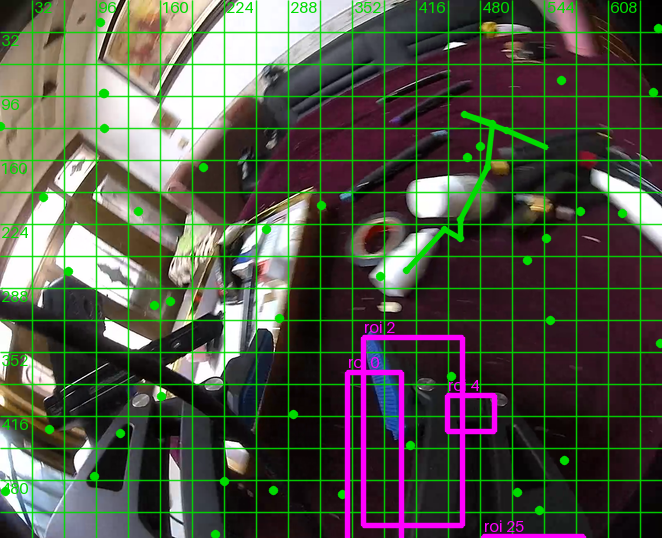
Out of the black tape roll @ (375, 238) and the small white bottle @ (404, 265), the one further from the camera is the black tape roll.
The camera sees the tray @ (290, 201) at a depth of 0.325 metres.
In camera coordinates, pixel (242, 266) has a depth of 0.333 metres.
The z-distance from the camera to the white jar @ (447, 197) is 0.162 metres.
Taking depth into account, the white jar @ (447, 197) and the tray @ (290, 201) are 0.212 metres apart.
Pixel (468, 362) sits 0.138 metres from the camera.
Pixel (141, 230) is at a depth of 2.515 metres.
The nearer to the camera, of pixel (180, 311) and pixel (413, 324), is pixel (413, 324).
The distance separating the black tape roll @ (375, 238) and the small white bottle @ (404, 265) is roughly 0.072 metres.
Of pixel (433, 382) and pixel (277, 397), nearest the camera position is pixel (433, 382).
